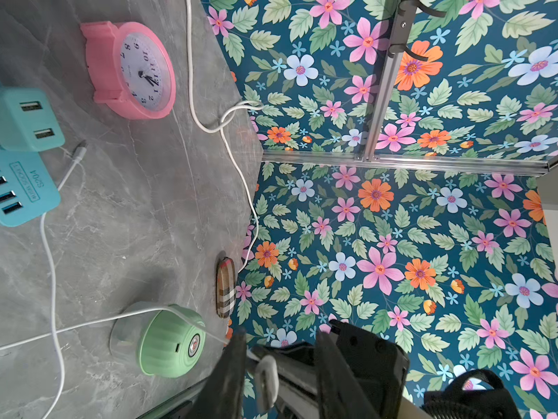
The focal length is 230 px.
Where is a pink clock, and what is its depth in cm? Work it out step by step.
Location: (129, 66)
Opposite edges: (90, 76), (170, 62)
Size in pixels = sqrt((170 - 90)**2 + (76 - 62)**2) = 81 px
Physical size ~ 10.4 cm
Distance from the camera = focal length * physical size / size in pixels = 230 * 10.4 / 81 = 29.5 cm
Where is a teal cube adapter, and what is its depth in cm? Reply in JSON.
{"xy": [15, 112], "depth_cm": 16.4}
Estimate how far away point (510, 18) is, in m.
0.420
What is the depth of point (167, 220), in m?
0.421
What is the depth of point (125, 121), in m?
0.323
